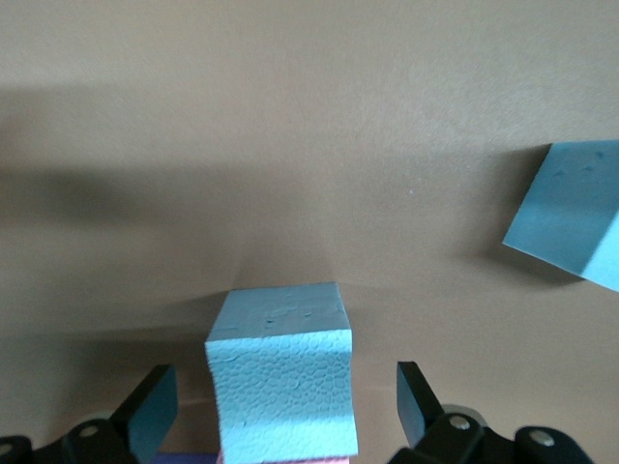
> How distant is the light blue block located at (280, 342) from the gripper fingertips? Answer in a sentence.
Right now, the light blue block located at (280, 342) is 0.025 m from the gripper tips.
